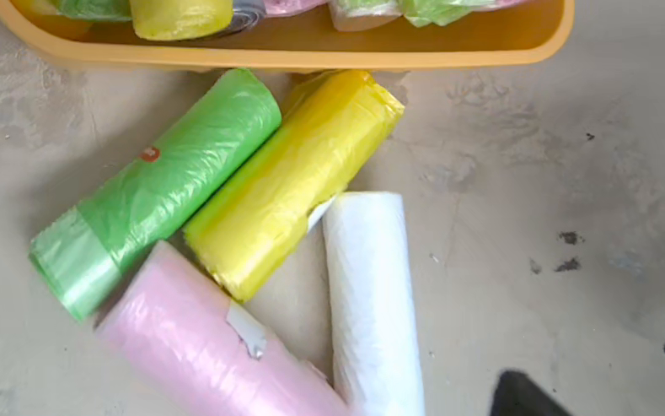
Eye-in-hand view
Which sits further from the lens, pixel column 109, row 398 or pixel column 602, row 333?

pixel column 602, row 333

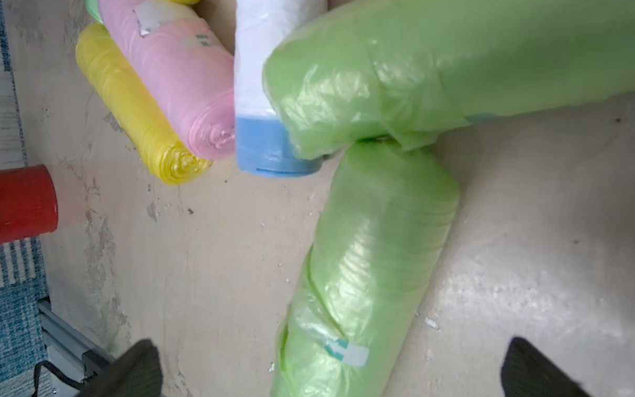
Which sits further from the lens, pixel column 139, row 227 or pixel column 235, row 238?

pixel column 139, row 227

